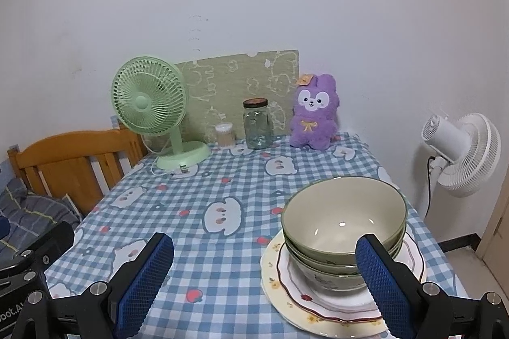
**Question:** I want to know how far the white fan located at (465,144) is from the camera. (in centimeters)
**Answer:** roughly 58.4 centimeters

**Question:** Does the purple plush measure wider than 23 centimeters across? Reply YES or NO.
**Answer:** NO

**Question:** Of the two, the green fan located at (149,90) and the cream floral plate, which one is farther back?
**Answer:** the green fan

